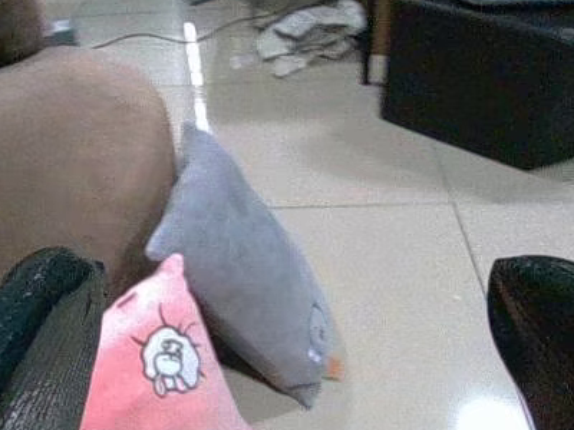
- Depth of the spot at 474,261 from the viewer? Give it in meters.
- roughly 1.048 m
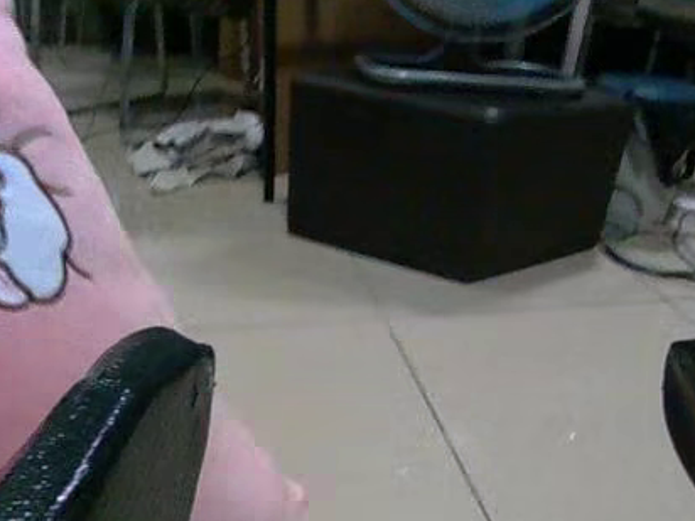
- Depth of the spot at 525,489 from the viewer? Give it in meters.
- roughly 0.750 m
